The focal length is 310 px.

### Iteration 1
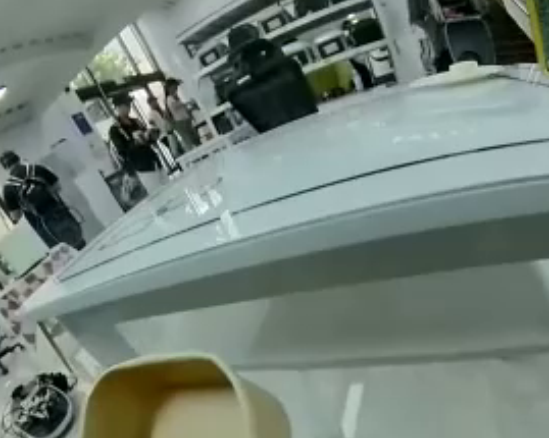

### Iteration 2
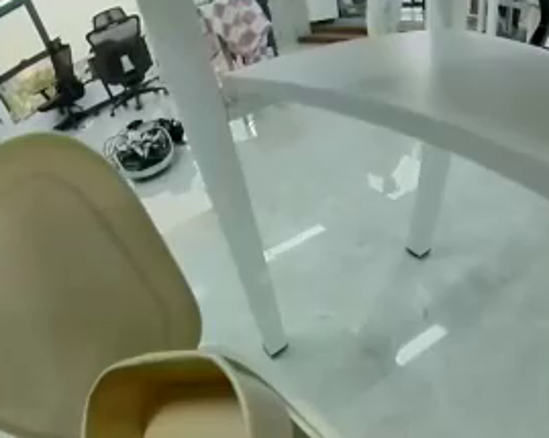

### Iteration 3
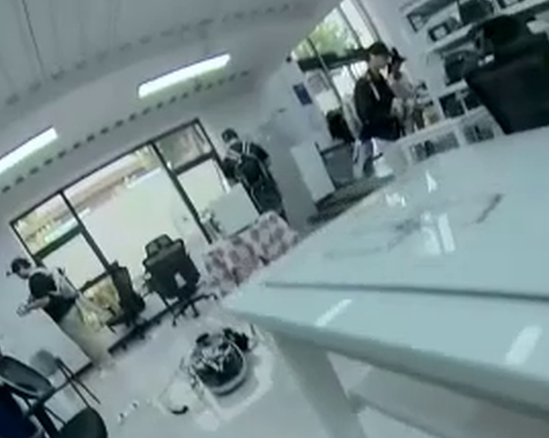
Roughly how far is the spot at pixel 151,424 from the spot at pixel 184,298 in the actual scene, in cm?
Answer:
204.5 cm
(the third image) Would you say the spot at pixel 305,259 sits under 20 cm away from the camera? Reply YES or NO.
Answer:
NO
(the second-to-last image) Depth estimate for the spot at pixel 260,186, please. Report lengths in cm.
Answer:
139.1 cm
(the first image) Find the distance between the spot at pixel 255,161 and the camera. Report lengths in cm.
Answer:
42.6 cm
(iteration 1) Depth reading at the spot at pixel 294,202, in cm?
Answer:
21.2 cm
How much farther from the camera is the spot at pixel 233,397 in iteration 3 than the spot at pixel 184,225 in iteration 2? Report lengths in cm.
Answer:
27.5 cm
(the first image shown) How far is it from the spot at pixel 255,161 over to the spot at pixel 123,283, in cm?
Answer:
25.1 cm
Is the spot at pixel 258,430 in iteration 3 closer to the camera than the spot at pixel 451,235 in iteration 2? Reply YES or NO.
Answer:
NO
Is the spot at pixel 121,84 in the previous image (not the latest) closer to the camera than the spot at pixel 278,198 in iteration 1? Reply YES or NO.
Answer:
NO
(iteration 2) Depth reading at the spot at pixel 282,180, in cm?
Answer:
140.2 cm
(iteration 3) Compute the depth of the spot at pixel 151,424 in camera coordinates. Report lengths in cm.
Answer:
159.8 cm
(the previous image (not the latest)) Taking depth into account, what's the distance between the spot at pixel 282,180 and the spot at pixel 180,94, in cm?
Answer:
105.4 cm
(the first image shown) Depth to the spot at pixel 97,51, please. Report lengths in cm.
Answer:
422.5 cm
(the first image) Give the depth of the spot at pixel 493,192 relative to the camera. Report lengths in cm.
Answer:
13.6 cm
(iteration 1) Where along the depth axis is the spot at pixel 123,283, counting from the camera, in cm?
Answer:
23.4 cm
